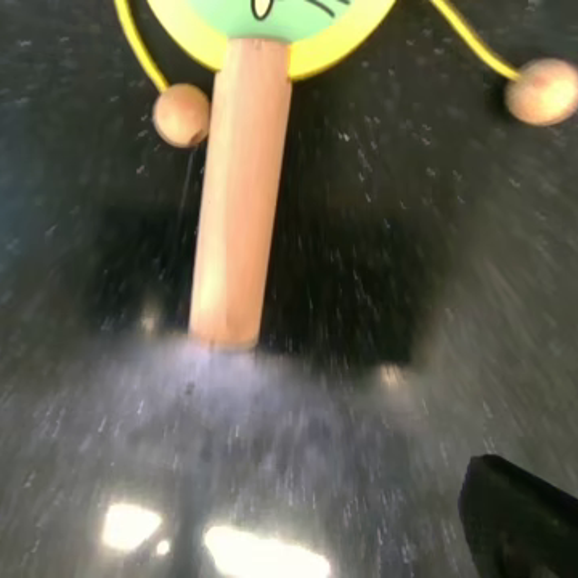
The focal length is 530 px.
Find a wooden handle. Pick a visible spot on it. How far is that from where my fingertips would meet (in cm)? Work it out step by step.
Where the fingertips would meet: pixel (225, 455), depth ~ 9.9 cm
Wooden handle: pixel (252, 85), depth ~ 9.4 cm
Forward = object depth - fingertip depth = 9.4 - 9.9 = -0.5 cm
Right of the fingertips ~ 0.5 cm
Down from the fingertips ~ -6.8 cm
Straight-line distance = sqrt(forward**2 + right**2 + down**2) = sqrt((-0.5)**2 + 0.5**2 + (-6.8)**2) = 6.8 cm
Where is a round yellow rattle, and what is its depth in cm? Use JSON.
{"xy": [267, 42], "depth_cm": 9.3}
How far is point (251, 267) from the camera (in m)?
0.102
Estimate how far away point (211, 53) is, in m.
0.093
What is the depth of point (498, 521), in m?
0.087
